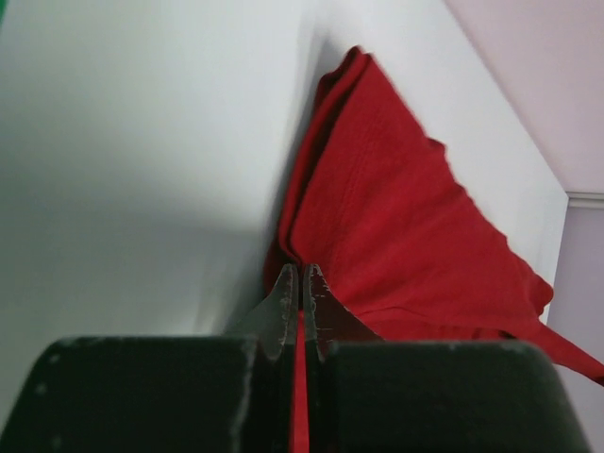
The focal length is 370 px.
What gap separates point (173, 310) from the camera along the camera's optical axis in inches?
5.10

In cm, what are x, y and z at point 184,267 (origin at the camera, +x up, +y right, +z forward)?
(-1.3, -4.3, 13.1)

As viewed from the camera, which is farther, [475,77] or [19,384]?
[475,77]

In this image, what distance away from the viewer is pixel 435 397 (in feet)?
0.10

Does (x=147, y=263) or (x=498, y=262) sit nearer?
(x=147, y=263)

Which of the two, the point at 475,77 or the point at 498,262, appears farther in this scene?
the point at 498,262

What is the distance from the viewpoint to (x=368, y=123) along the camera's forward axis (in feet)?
0.62

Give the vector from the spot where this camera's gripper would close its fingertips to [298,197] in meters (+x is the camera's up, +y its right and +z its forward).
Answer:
(0.032, -0.001, 0.020)

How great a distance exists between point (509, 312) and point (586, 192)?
544 mm

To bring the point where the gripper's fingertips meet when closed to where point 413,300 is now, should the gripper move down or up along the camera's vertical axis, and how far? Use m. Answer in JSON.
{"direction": "down", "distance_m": 0.030}

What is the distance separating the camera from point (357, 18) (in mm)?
183

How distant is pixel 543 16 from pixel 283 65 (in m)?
0.21

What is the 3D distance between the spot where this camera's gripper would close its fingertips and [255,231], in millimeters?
25

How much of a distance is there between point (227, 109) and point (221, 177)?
0.03 metres

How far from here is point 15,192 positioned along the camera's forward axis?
9.2cm

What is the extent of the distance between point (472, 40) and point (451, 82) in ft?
0.17

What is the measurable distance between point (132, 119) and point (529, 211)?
0.55 m

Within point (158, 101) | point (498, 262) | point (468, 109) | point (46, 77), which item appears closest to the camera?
point (46, 77)

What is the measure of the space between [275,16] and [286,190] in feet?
0.23

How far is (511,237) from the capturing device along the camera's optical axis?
0.46 m

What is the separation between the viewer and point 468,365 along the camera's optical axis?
0.03m

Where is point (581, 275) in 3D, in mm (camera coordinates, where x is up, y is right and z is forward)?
(-96, 583, 770)

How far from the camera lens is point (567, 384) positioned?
0.76 m

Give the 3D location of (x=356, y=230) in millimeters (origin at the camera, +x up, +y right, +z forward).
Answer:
(-1, 26, 191)

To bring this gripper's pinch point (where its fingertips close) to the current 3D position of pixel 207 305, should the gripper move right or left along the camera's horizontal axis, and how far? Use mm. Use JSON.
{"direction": "left", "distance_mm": 35}

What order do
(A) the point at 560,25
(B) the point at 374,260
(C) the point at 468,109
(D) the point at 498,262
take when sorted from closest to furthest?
(B) the point at 374,260, (A) the point at 560,25, (C) the point at 468,109, (D) the point at 498,262

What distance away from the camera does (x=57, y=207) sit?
3.91 inches
